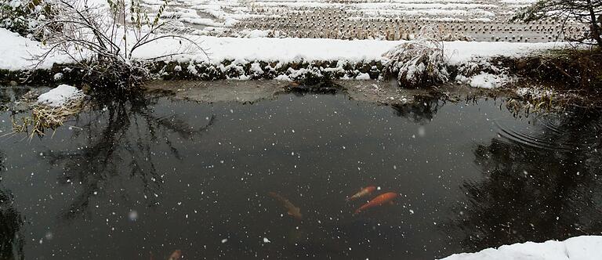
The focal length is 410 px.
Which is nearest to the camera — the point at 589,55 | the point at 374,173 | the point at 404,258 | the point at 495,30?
the point at 404,258

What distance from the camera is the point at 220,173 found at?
5527mm

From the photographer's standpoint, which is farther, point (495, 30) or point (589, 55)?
point (495, 30)

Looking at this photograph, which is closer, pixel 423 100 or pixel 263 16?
pixel 423 100

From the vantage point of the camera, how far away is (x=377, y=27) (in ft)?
37.4

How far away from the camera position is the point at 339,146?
6.16 m

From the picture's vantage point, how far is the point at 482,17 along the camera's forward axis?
487 inches

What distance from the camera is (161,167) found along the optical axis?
566 cm

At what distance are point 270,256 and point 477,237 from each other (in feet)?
7.52

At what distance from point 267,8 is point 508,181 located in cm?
1031

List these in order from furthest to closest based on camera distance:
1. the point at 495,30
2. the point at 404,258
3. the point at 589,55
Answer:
the point at 495,30
the point at 589,55
the point at 404,258

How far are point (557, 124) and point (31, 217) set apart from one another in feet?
25.2

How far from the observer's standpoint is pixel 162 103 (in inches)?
295

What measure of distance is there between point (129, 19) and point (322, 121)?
860 centimetres

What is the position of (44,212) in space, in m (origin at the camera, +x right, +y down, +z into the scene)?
(-3.02, 0.97, 4.80)

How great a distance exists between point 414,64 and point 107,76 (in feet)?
19.6

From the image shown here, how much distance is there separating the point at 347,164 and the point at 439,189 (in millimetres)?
1263

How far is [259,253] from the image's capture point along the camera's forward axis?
168 inches

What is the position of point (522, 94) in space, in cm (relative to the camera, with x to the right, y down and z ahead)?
(412, -66, 758)

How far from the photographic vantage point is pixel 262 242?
442 centimetres

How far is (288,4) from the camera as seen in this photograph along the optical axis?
1425 centimetres

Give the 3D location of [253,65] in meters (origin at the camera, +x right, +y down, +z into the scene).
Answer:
(-0.97, -1.33, 8.35)
